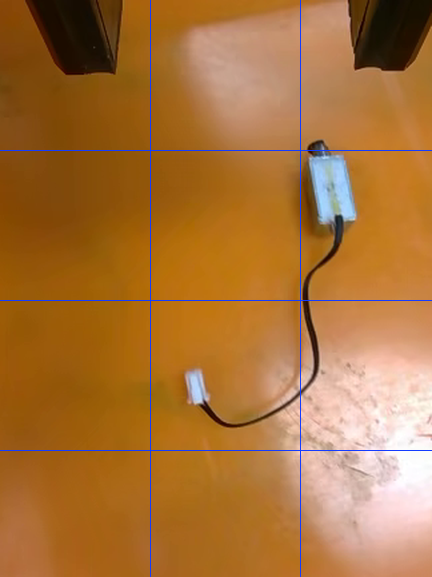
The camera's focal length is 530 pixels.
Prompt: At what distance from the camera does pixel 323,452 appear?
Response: ~14.1 cm

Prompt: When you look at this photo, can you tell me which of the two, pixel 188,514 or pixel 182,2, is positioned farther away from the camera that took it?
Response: Pixel 182,2

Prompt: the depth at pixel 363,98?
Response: ~17.1 cm

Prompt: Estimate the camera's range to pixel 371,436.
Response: ~14.2 cm

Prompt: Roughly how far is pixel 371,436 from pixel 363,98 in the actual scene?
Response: ~10.7 cm

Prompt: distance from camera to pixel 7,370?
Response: ~14.8 cm

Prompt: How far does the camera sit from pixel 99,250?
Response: ~15.7 cm

